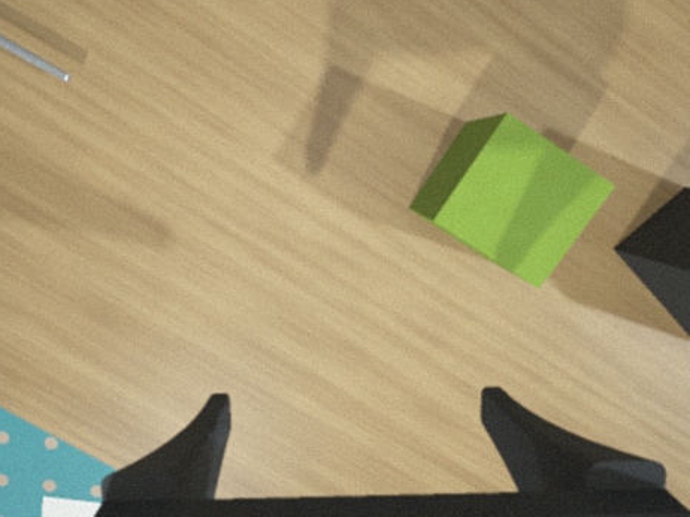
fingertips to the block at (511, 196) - 3 inches
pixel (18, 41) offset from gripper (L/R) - left by 5 inches
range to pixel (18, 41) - 6 inches
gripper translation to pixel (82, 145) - left by 4 inches, up by 3 inches, forward by 3 inches
